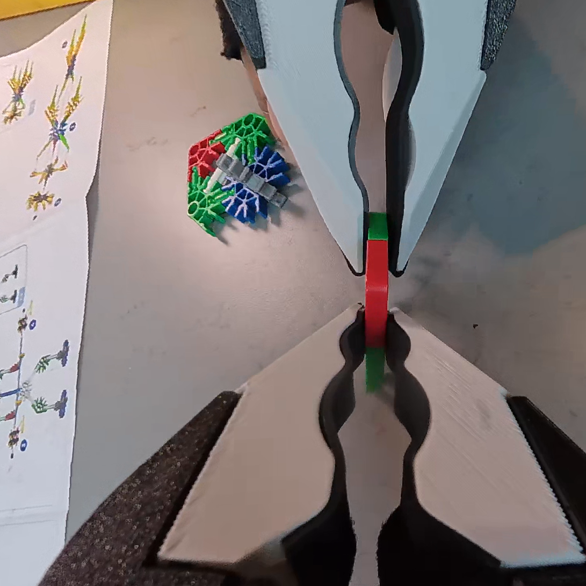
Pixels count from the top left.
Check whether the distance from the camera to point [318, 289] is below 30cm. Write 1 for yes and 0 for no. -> 1
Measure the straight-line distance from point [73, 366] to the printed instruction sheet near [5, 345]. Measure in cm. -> 8.0cm
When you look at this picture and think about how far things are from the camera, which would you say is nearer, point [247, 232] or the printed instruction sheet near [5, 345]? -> Point [247, 232]
